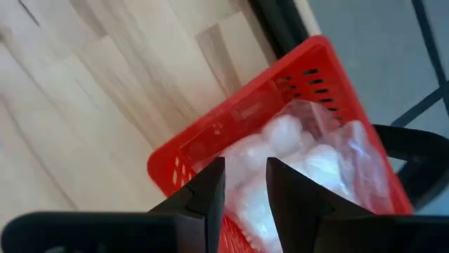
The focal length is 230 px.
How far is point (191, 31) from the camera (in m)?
0.156
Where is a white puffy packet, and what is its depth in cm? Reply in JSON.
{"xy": [316, 165], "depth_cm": 13.5}
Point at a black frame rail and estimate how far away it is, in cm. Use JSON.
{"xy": [280, 24], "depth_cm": 15.7}
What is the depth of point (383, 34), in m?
1.270
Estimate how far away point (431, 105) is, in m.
1.426
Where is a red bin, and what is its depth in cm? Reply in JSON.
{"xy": [211, 137], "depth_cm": 16.5}
